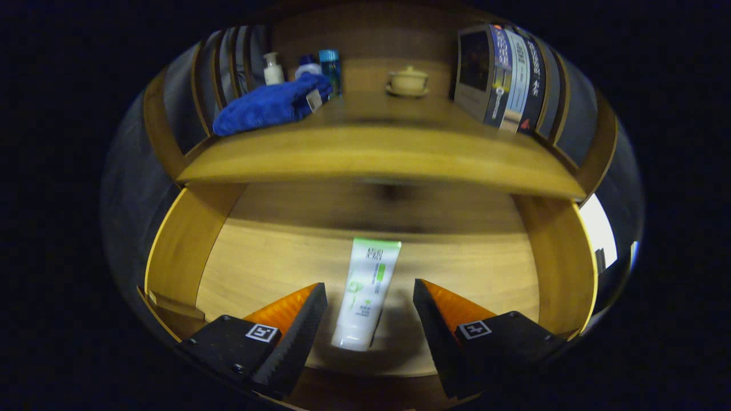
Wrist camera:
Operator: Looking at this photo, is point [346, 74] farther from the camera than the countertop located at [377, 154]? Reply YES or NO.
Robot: YES.
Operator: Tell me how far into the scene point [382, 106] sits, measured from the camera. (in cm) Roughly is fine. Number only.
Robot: 26
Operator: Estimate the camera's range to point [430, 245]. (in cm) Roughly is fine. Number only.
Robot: 24
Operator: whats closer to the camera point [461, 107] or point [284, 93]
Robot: point [284, 93]
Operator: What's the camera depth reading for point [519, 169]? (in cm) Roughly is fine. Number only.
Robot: 15
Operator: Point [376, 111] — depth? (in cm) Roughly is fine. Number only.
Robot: 24
